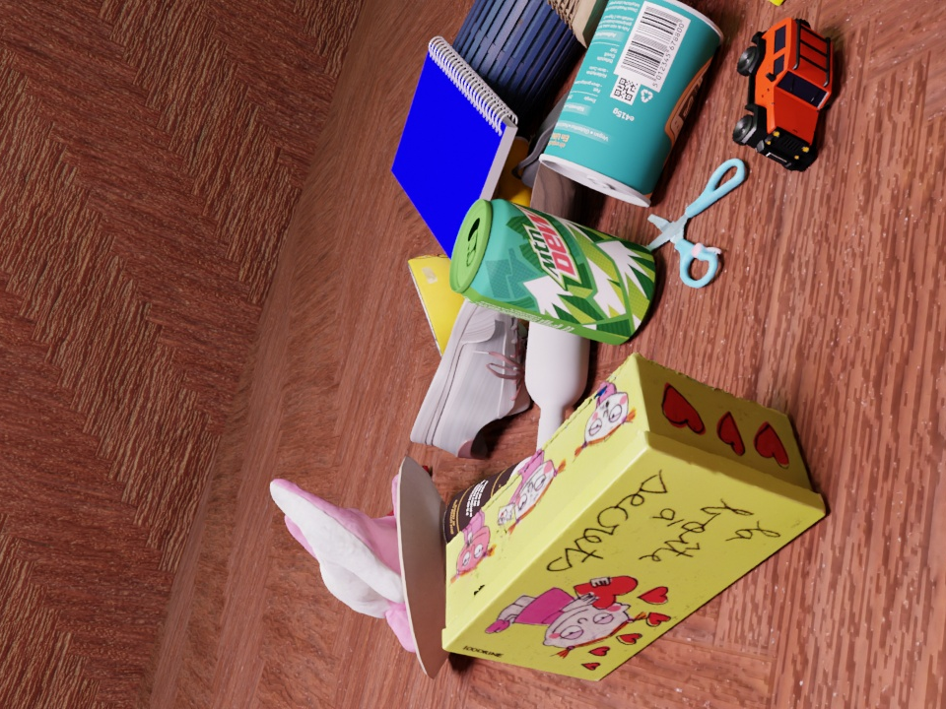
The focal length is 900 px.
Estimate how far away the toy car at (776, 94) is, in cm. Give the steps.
Opposite edges: (803, 19), (767, 157)
Actual size: about 9.3 cm
Apparent size = sqrt((803 - 767)^2 + (157 - 19)^2) = 143 px
Distance = focal length * actual size / apparent size = 900 * 9.3 / 143 = 58.5 cm
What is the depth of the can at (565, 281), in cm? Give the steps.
Opposite edges: (455, 240), (651, 304)
Actual size: about 15.9 cm
Apparent size = sqrt((651 - 455)^2 + (304 - 240)^2) = 206 px
Distance = focal length * actual size / apparent size = 900 * 15.9 / 206 = 69.5 cm
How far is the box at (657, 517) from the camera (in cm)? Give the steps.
Opposite edges: (445, 649), (773, 409)
Actual size: about 24.1 cm
Apparent size = sqrt((773 - 445)^2 + (649 - 409)^2) = 406 px
Distance = focal length * actual size / apparent size = 900 * 24.1 / 406 = 53.4 cm
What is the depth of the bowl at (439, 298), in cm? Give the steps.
Opposite edges: (411, 258), (444, 352)
Actual size: about 10.9 cm
Apparent size = sqrt((444 - 411)^2 + (352 - 258)^2) = 100 px
Distance = focal length * actual size / apparent size = 900 * 10.9 / 100 = 98.1 cm
